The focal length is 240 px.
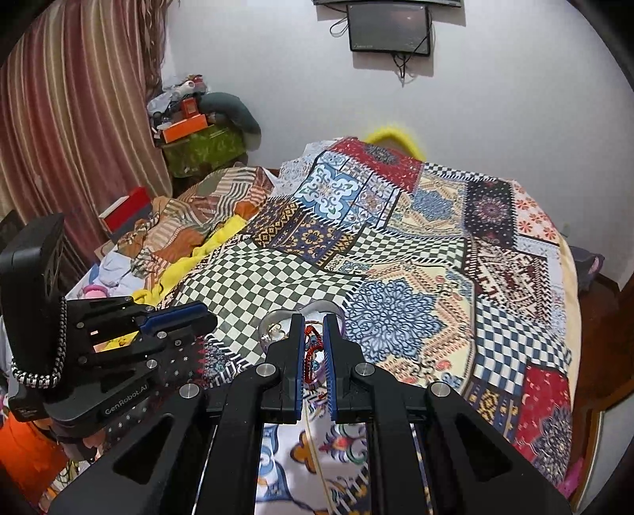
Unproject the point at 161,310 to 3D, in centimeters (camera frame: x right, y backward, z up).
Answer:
(-11.5, -16.4, -3.8)

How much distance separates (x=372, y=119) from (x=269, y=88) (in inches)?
26.85

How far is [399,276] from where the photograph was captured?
1.104 feet

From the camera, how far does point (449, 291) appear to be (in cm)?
28.6

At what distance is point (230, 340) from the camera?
0.996ft

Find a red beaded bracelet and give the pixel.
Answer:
[311, 349]

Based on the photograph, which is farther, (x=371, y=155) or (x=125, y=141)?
(x=125, y=141)

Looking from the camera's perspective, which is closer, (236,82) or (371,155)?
(371,155)

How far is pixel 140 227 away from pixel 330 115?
115.0 cm

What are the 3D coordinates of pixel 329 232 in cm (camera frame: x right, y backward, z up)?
(4.2, -48.2, 5.8)

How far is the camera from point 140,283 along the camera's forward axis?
2.009ft

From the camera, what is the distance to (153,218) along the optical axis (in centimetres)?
84.1

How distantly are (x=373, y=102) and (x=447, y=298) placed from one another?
1206 millimetres

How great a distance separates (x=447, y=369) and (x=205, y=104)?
1622 mm

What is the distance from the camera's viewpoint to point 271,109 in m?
1.359

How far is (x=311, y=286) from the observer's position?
0.349m

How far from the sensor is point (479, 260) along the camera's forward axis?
34.6 centimetres

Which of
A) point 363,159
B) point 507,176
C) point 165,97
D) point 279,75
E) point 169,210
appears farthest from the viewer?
point 165,97
